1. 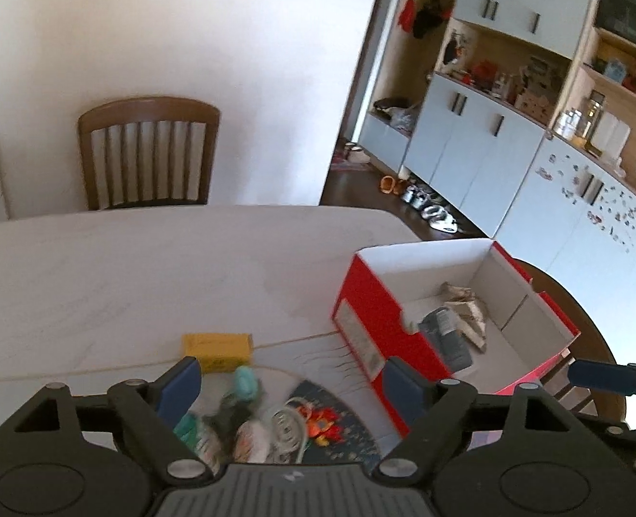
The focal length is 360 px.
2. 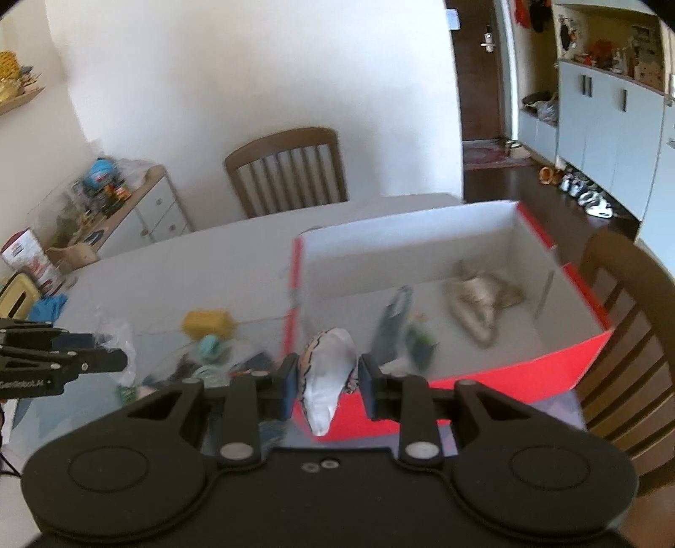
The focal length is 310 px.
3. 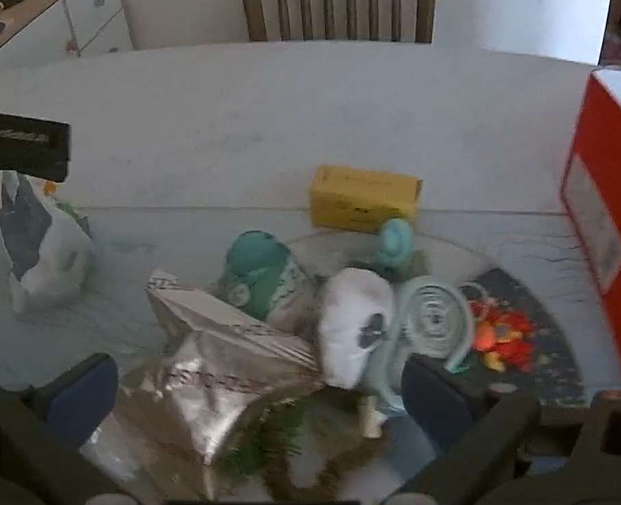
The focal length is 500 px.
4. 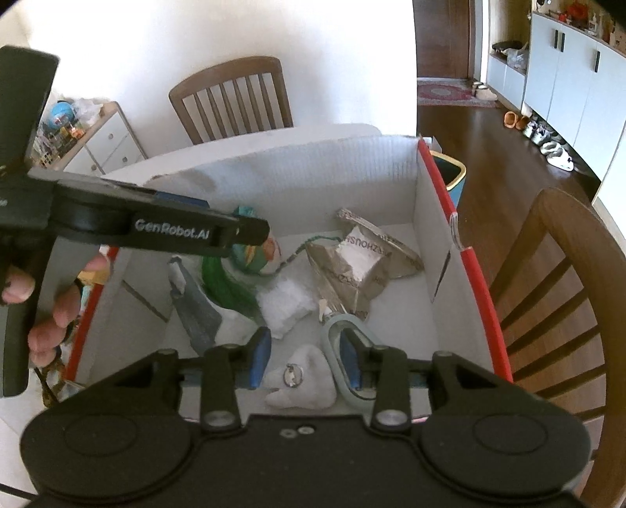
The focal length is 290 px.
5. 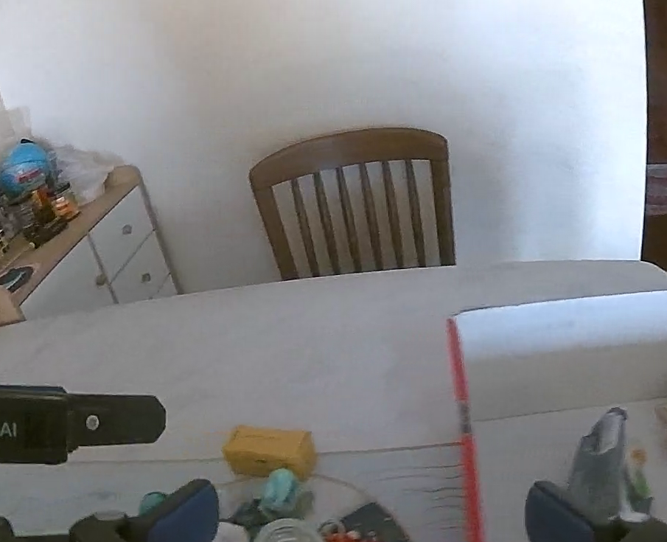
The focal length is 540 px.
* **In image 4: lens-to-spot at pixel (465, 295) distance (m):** 0.156
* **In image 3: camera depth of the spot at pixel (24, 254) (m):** 0.299
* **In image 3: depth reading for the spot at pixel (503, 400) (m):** 0.088
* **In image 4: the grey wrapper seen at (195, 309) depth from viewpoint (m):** 0.228
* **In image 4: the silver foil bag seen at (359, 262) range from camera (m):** 0.242
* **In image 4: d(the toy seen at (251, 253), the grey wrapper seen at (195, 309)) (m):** 0.070
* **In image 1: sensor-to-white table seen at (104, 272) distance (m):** 0.424
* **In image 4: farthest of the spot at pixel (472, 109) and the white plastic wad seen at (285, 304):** spot at pixel (472, 109)
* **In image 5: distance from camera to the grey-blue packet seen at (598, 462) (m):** 0.304
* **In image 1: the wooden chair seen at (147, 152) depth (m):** 1.060
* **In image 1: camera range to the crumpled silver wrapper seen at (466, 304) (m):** 0.492
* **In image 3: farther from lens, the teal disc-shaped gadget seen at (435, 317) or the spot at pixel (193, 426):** teal disc-shaped gadget seen at (435, 317)
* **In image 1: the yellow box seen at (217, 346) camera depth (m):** 0.353
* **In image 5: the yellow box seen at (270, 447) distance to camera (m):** 0.428
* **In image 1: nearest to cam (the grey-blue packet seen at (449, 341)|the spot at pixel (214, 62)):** grey-blue packet seen at (449, 341)
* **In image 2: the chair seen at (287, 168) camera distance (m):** 1.207
